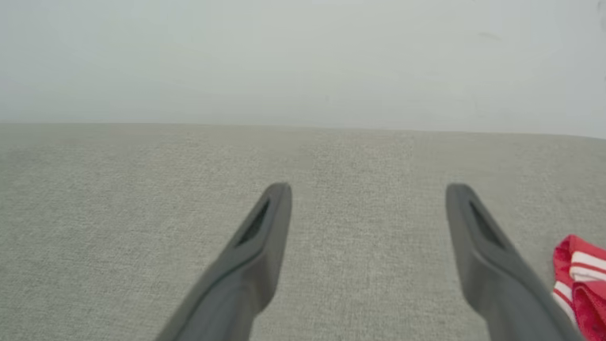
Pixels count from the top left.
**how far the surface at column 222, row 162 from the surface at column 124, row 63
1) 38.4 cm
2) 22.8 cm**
1

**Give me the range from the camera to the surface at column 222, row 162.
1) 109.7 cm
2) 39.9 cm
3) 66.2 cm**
2

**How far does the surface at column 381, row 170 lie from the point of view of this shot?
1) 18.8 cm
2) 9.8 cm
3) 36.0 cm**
3

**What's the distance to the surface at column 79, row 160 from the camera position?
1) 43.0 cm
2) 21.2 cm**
1

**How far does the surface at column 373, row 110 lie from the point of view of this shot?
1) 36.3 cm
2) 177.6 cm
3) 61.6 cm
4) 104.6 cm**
3

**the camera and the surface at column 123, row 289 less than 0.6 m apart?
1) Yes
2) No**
1

